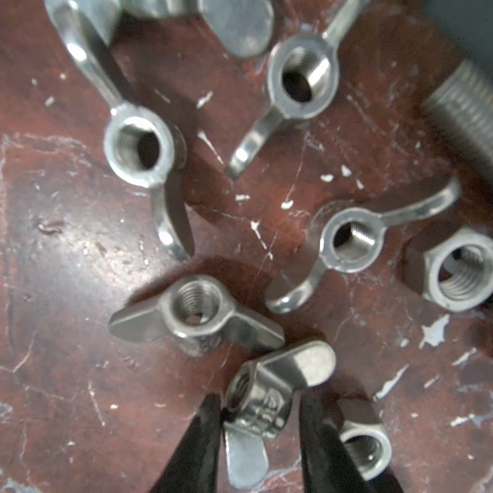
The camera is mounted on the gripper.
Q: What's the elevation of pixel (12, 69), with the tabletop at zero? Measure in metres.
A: 0.000
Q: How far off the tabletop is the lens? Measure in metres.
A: 0.089
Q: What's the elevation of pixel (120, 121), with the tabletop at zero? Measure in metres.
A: 0.016
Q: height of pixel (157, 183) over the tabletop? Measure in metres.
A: 0.016
